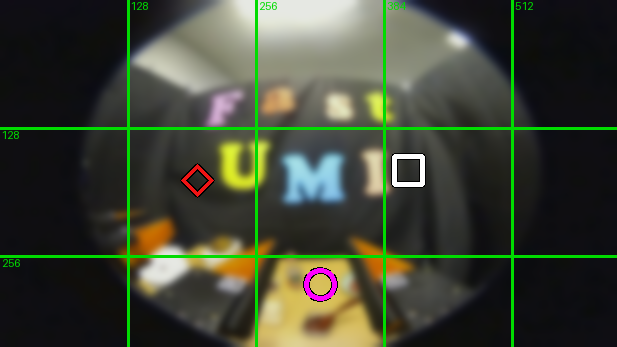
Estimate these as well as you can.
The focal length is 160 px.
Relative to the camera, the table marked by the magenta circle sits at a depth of 19 inches.
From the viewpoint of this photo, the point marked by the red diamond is 32 inches away.
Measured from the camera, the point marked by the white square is 33 inches away.
